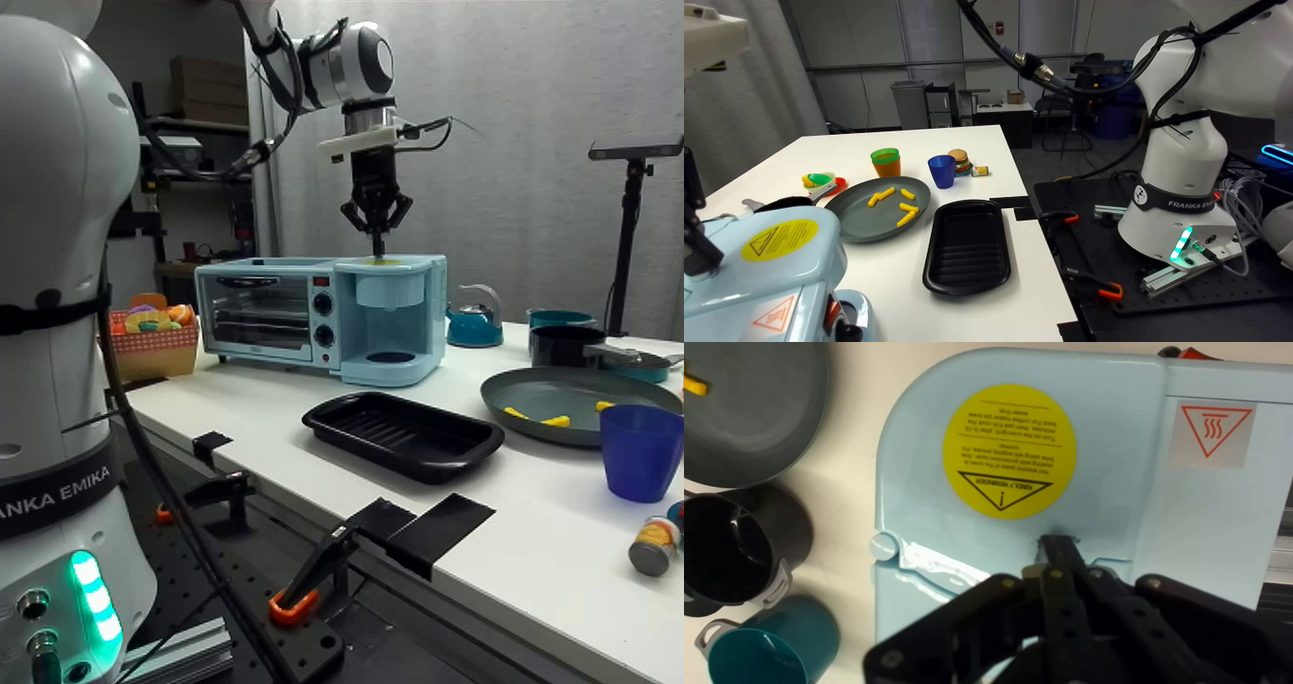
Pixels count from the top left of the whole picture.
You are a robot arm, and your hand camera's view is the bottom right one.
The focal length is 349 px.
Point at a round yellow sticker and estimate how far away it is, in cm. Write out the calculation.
Pixel: (1010, 451)
Edge pixels: (1009, 384), (1009, 519)
Size in pixels = 519 − 384 = 135 px
Physical size ≈ 6.5 cm
Distance = focal length × physical size ÷ size in pixels = 349 × 6.5 ÷ 135 = 16.8 cm
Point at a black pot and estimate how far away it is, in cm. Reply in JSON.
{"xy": [727, 547], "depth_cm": 40.9}
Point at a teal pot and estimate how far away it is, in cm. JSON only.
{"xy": [761, 651], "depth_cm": 43.8}
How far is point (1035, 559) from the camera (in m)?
0.18
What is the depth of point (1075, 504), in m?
0.17
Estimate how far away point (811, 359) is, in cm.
36.7
